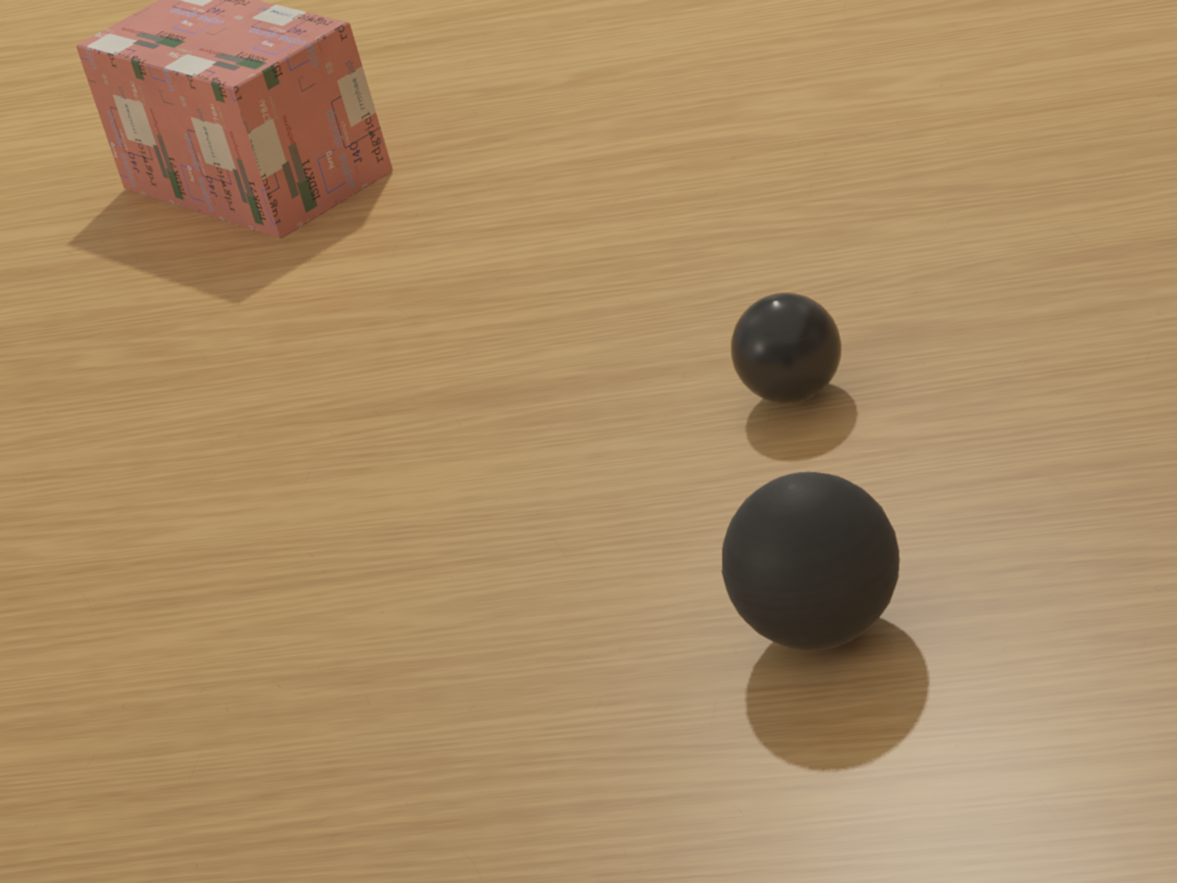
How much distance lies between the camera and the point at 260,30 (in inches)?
58.27

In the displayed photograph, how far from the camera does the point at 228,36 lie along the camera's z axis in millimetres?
1483

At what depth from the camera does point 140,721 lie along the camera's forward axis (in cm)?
117.2

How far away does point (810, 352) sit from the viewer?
1.228 metres

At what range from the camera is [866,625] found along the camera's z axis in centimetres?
109.6

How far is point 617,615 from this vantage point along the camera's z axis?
3.802 feet

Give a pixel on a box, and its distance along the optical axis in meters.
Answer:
(236,110), 1.441 meters

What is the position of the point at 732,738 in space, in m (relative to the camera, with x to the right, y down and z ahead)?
(0.045, 0.092, 1.083)

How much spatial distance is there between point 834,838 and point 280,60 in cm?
54.1

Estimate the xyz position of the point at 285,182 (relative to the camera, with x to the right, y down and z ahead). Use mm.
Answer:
(-127, -109, 1464)

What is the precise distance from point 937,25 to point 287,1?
0.361m

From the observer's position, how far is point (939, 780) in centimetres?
104.0

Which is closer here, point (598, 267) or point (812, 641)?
point (812, 641)

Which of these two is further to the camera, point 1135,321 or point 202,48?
point 202,48

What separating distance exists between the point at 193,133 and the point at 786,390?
360 millimetres

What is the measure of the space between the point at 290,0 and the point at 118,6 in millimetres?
103

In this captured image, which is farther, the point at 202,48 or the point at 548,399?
the point at 202,48

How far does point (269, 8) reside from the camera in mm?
1500
